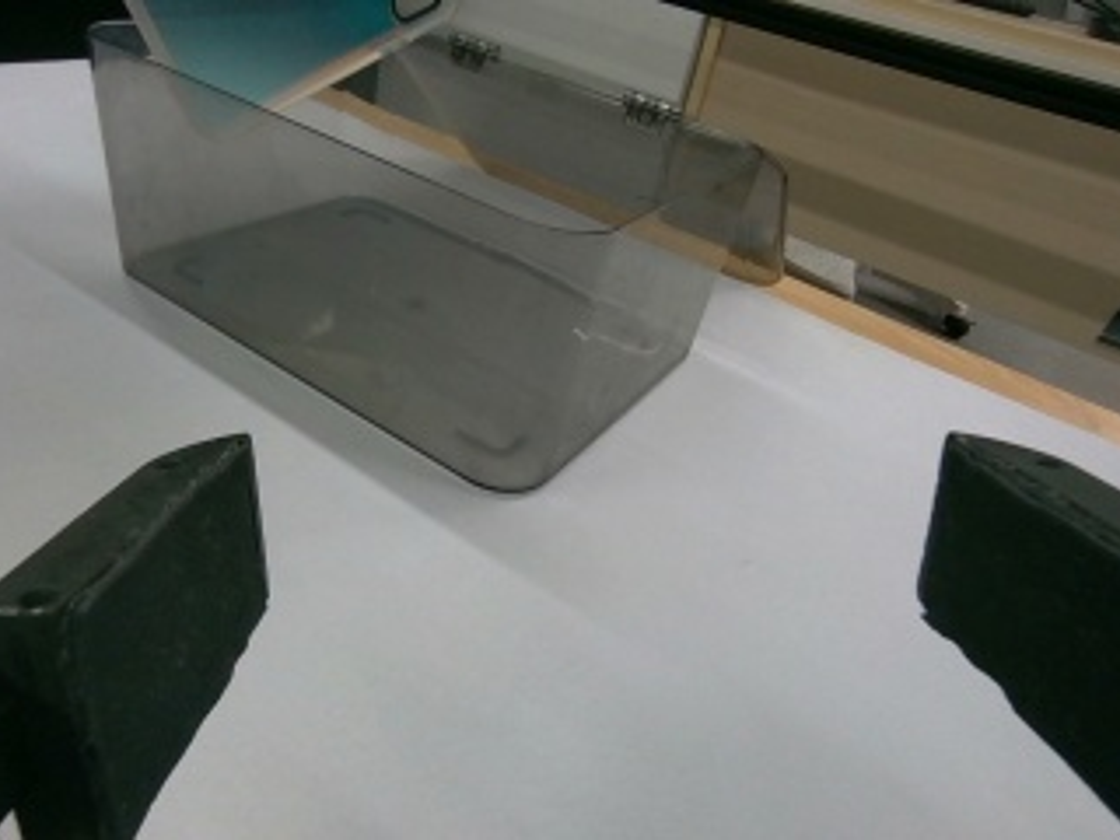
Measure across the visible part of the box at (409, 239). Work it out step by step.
True span ≈ 24.8 cm
Endpoints: (104, 135), (691, 335)
Span in pixels = √((691 − 104)² + (335 − 135)²) = 620 px
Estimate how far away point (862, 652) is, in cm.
23.3
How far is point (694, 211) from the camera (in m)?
0.26
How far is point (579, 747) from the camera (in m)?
0.19
